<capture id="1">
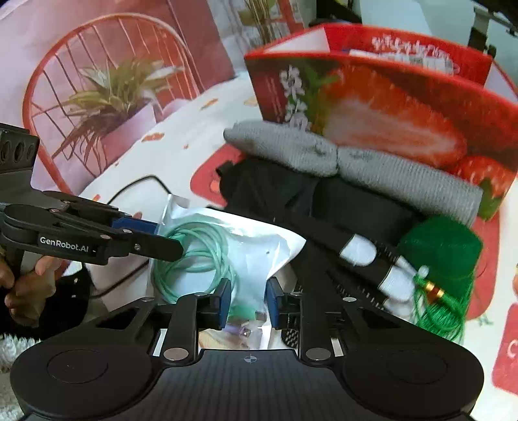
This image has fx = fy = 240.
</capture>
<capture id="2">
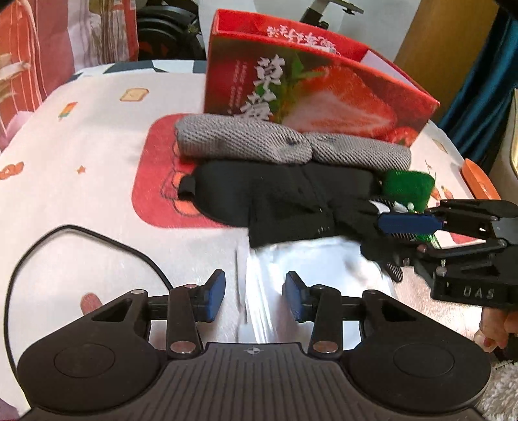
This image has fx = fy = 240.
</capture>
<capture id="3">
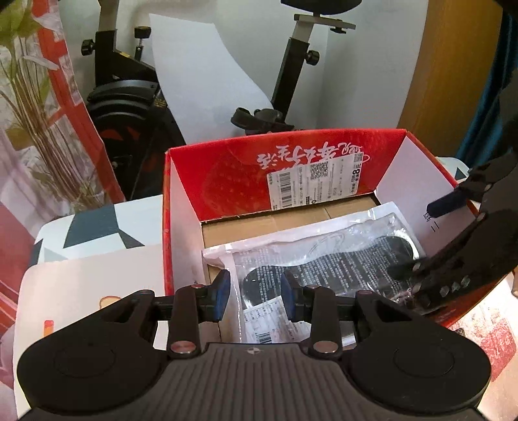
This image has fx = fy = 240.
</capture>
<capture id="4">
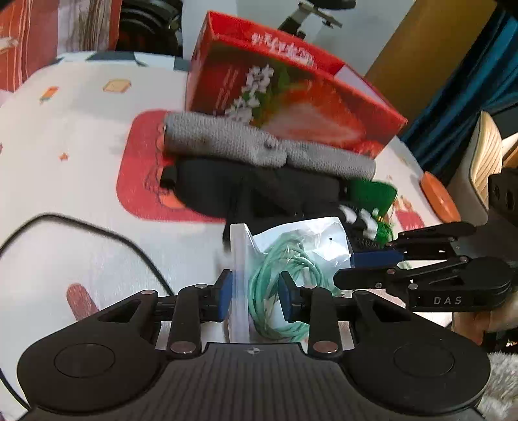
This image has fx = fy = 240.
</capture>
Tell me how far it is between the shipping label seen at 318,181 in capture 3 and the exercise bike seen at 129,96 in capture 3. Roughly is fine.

Roughly 64 cm.

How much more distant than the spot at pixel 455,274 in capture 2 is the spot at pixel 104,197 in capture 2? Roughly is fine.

My estimate is 8 cm.

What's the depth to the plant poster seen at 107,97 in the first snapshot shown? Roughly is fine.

It's about 38 cm away.

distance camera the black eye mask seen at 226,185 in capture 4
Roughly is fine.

24 cm from the camera.

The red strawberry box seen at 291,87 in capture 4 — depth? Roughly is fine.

Around 24 cm.

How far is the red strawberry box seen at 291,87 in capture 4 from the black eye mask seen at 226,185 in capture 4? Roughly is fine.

Looks like 13 cm.

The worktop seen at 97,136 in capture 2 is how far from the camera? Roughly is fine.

The worktop seen at 97,136 in capture 2 sits about 24 cm away.

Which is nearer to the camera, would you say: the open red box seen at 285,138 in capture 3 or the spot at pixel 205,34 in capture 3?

The open red box seen at 285,138 in capture 3 is nearer.

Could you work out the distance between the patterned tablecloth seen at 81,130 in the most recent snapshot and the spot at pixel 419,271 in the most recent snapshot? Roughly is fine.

Around 36 cm.

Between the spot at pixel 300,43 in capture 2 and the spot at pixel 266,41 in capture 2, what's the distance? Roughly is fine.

25 cm

